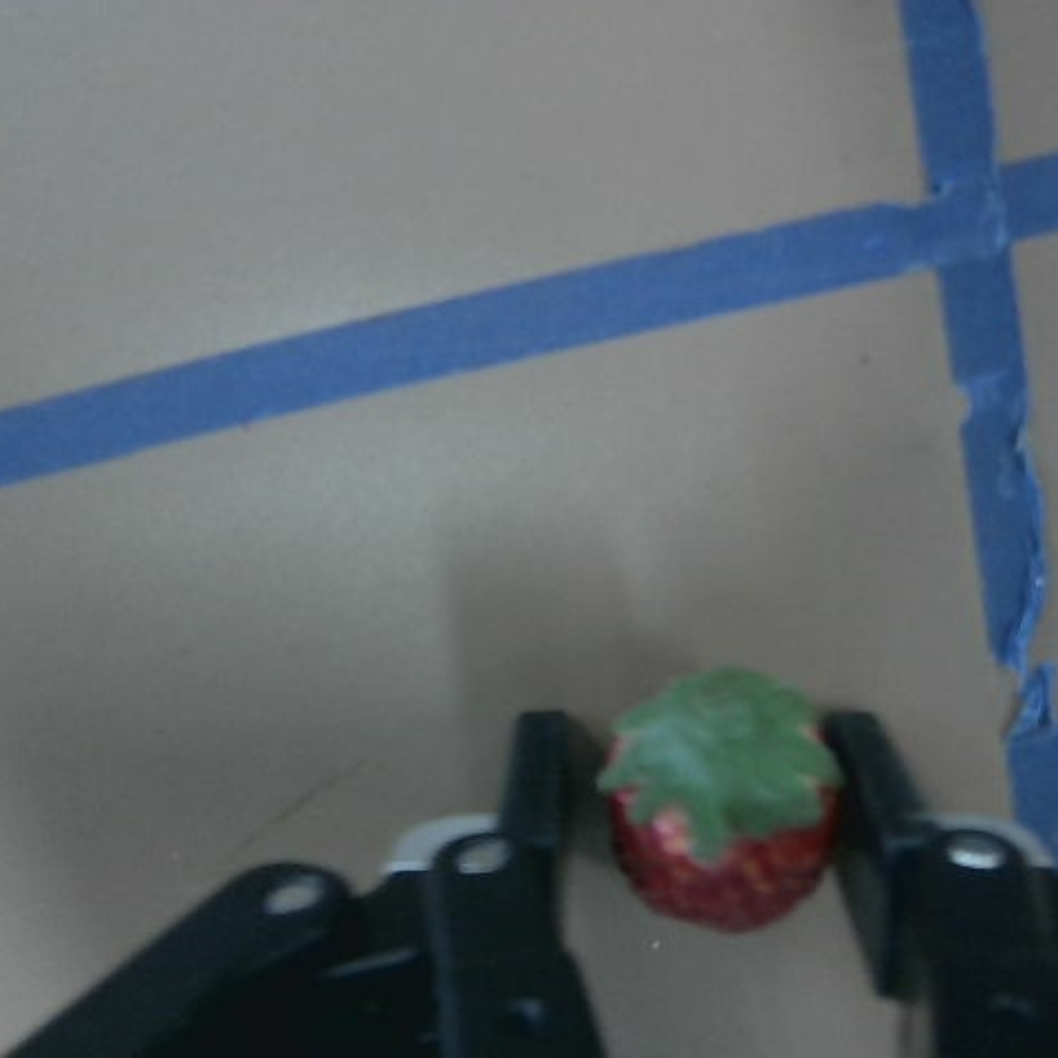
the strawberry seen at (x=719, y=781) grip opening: 2.9 centimetres
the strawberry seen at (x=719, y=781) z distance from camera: 12.8 centimetres
